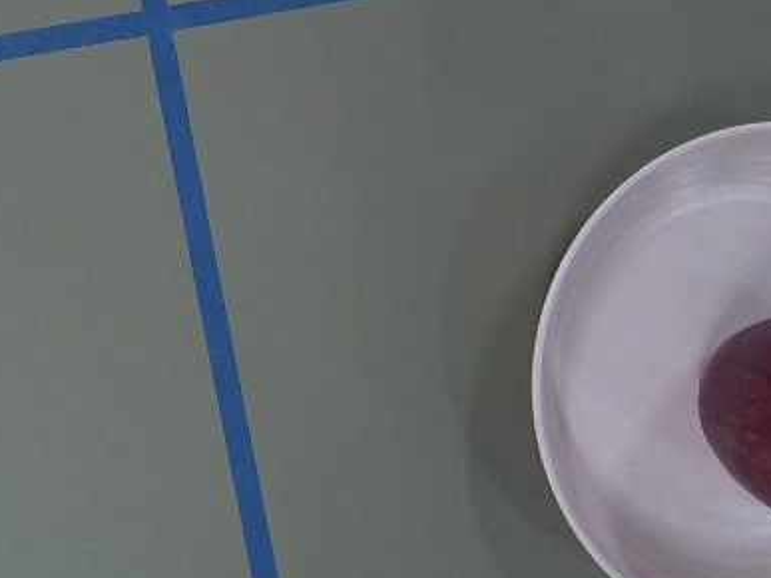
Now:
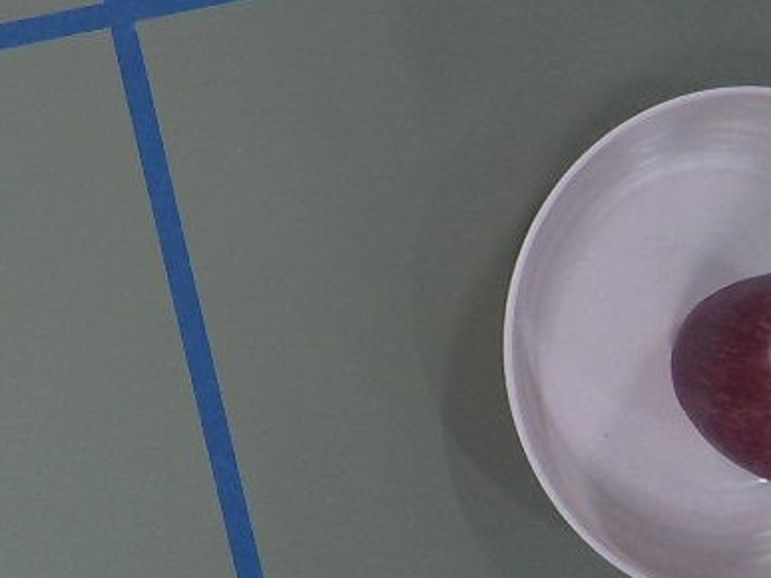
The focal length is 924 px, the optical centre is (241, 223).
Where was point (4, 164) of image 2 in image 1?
[37, 170]
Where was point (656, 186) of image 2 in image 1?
[691, 217]
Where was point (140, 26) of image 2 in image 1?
[177, 36]
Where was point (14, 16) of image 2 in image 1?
[51, 21]
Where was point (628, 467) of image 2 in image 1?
[649, 497]
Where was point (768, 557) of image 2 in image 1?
out of view
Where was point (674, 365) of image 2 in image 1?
[702, 398]
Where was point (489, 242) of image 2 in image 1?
[520, 266]
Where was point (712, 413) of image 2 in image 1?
[738, 451]
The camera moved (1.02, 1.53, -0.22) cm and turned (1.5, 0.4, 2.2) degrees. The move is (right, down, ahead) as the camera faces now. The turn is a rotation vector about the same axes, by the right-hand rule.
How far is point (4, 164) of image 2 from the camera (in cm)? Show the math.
In image 1: (37, 170)
Lens distortion: small
Corrected for the turn = (37, 170) rotated by (-1.5, -0.4, -2.2) degrees = (29, 202)
Parallax in y = 202 - 164 = 38 px
Pixels from centre = 202 - 223 = -21 px
Depth = (focal length × move down - pixels from centre × move ahead) / parallax = (924 × 1.53 - (-21) × (-0.22)) / 38 = (1413.72 - 4.62) / 38 = 1409.1 / 38 = 37.1 cm
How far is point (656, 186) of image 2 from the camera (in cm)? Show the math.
In image 1: (691, 217)
Lens distortion: small
Corrected for the turn = (691, 217) rotated by (-1.5, -0.4, -2.2) degrees = (683, 224)
Parallax in y = 224 - 186 = 38 px
Pixels from centre = 224 - 223 = 1 px
Depth = (focal length × move down - pixels from centre × move ahead) / parallax = (924 × 1.53 - 1 × (-0.22)) / 38 = (1413.72 - (-0.22)) / 38 = 1413.94 / 38 = 37.2 cm
